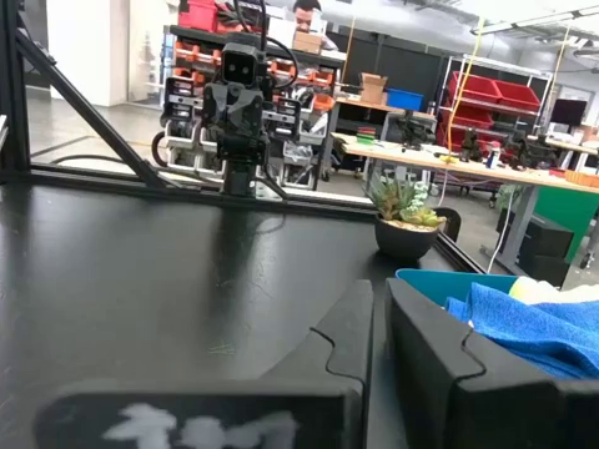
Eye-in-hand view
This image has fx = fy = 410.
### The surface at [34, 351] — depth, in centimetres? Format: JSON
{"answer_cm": 33.6}

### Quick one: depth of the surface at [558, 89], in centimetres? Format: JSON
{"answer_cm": 457.8}

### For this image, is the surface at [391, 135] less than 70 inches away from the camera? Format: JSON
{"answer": false}

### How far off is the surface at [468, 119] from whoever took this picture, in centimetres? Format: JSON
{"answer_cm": 444.4}

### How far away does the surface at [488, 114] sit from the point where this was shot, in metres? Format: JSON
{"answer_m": 4.412}

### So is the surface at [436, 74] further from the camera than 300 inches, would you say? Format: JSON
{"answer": false}

